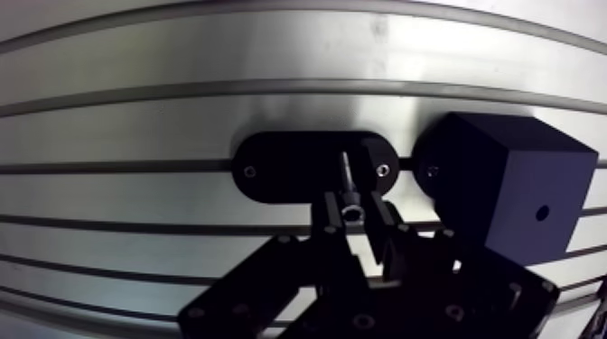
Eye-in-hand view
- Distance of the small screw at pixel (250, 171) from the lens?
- 210 mm
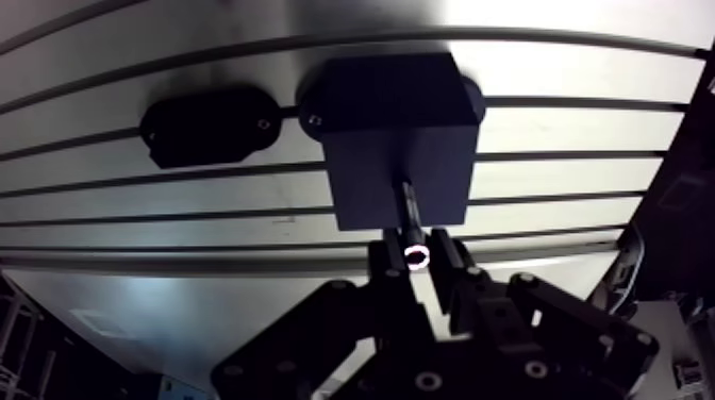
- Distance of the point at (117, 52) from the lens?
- 222 mm
